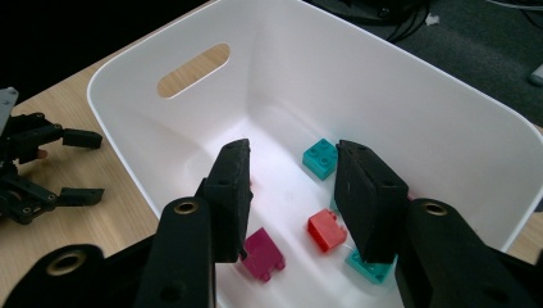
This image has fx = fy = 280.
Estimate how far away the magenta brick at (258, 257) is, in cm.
23.7
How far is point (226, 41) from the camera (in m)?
0.270
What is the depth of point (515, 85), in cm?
114.1
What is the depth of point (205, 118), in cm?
31.5
